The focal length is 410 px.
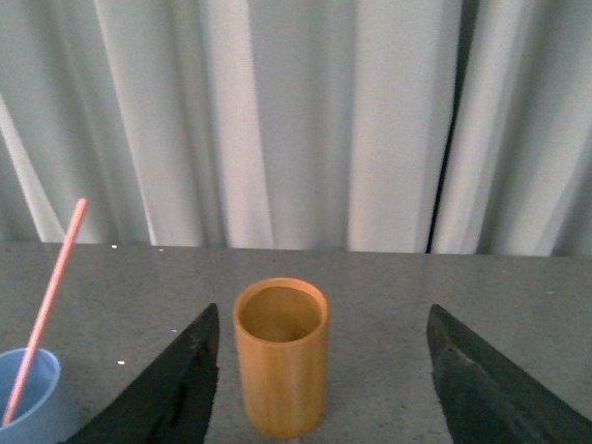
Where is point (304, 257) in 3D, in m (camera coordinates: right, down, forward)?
(0.013, 0.054, 0.634)

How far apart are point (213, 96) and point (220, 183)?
0.136 metres

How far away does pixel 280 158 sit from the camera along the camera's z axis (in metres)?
0.565

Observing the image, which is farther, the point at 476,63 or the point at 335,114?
the point at 335,114

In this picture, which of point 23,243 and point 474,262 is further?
point 23,243

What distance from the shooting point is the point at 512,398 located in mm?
68

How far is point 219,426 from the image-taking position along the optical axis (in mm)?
389

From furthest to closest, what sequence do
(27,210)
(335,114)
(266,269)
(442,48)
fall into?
(27,210) > (266,269) > (335,114) > (442,48)

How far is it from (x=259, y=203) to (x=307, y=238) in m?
0.102

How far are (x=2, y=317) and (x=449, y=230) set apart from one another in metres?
0.633

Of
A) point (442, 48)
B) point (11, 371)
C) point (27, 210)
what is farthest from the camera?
point (27, 210)

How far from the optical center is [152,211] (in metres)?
0.625

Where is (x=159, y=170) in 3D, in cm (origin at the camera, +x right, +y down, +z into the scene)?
(-19.6, -7.4, 58.6)

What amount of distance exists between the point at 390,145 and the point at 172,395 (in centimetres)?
51.4

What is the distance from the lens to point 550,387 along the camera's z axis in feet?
1.401

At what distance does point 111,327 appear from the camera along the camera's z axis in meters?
0.508

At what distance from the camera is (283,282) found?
37.6 cm

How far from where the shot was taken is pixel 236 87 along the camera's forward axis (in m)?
0.511

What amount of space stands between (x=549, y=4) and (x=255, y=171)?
0.404 metres

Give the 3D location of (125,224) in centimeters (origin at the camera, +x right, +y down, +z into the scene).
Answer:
(-30.0, 0.4, 71.5)

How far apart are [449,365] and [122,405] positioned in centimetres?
6.4

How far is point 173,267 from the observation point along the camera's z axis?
61.4 cm

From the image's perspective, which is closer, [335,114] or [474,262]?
[335,114]
